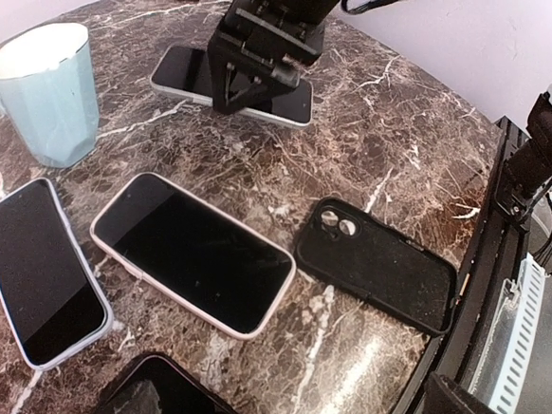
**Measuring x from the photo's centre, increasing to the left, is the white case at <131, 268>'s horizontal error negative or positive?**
positive

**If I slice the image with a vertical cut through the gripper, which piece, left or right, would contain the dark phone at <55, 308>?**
left

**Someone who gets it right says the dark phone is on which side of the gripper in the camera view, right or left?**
left

